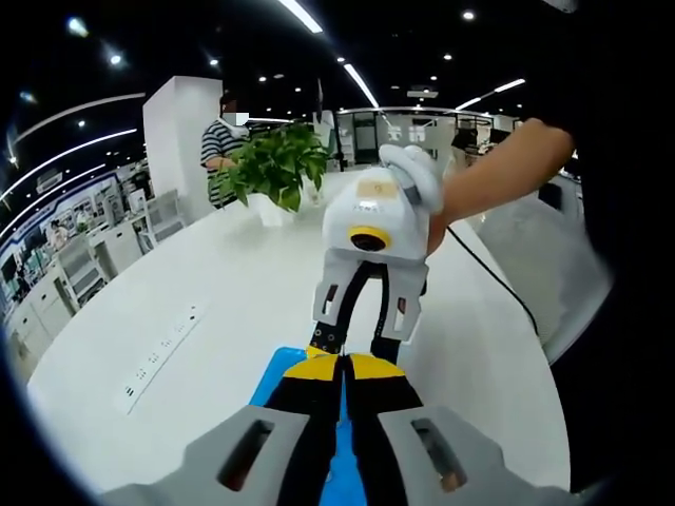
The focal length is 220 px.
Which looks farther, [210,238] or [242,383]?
[210,238]

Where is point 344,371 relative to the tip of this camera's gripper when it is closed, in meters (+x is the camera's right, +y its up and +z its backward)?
(-0.002, -0.003, 0.010)

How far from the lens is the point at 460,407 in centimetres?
17.6

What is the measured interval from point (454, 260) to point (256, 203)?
1.955 ft

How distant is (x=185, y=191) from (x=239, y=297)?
111.82 inches

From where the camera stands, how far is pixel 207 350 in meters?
0.28

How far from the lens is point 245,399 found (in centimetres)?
20.9

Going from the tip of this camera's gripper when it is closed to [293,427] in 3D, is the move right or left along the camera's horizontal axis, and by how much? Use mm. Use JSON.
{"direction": "left", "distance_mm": 17}

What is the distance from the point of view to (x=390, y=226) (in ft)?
0.42

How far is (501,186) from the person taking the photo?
0.19 meters

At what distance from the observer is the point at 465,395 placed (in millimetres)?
187

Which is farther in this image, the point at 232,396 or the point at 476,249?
the point at 476,249

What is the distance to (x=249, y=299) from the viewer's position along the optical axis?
386 mm

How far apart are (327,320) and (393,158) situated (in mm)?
134

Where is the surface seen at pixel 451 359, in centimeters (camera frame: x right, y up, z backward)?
(14.0, -13.6, -23.7)

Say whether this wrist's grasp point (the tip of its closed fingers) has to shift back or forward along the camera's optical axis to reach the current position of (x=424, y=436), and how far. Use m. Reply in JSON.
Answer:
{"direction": "back", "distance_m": 0.070}

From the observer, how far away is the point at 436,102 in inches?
179.26

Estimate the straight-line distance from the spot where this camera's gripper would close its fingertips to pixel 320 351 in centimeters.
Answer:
6.1

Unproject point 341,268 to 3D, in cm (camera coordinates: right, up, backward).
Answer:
(-0.1, -1.2, -18.8)

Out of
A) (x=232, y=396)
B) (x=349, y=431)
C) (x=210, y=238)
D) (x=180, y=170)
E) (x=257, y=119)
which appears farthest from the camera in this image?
(x=257, y=119)

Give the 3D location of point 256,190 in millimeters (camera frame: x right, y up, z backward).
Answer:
(-251, 187, -604)

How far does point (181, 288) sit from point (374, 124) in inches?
241.59

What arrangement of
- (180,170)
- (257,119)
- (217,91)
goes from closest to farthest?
1. (180,170)
2. (217,91)
3. (257,119)

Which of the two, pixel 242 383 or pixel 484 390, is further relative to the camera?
pixel 242 383

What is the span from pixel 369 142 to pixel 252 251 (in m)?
5.89

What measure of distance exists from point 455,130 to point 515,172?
6227mm

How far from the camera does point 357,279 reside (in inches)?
7.35
